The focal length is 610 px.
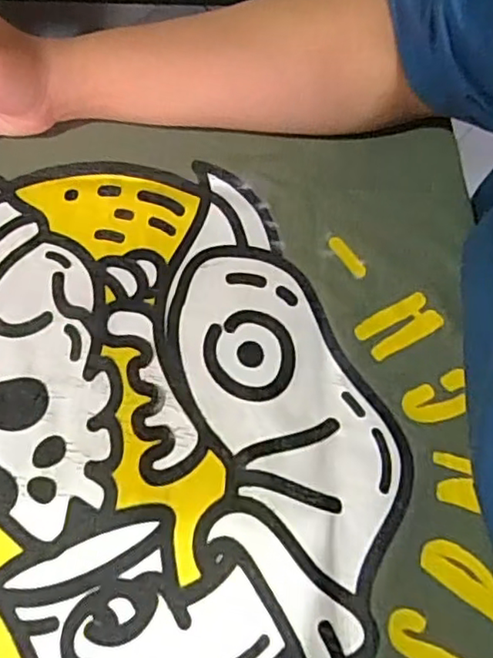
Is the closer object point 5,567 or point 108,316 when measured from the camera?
point 5,567

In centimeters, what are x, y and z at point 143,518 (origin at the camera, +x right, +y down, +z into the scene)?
(-4.8, 8.0, 30.1)

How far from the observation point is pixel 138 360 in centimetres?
31.5

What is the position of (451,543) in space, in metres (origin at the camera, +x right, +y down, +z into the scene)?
(0.088, 0.088, 0.314)

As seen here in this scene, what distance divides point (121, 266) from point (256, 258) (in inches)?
2.90

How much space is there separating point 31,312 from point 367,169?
206 mm

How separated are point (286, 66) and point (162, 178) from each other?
0.094 m

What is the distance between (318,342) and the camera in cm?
32.8

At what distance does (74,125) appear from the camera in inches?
13.30

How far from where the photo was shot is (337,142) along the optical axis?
355 mm

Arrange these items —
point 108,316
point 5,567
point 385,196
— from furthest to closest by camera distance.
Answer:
point 385,196 → point 108,316 → point 5,567

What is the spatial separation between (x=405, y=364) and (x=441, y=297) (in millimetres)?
42

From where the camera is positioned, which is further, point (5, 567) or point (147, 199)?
point (147, 199)

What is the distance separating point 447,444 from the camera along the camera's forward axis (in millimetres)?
323

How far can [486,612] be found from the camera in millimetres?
310

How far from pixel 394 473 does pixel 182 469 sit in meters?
0.099

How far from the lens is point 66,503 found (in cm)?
29.9

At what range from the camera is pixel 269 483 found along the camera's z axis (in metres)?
0.309

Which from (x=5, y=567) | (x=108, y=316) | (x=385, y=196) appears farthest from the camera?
(x=385, y=196)

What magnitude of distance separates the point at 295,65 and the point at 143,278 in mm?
140

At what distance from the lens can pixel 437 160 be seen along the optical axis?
1.179 ft

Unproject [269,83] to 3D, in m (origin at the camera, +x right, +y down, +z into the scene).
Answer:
(0.013, -0.133, 0.312)
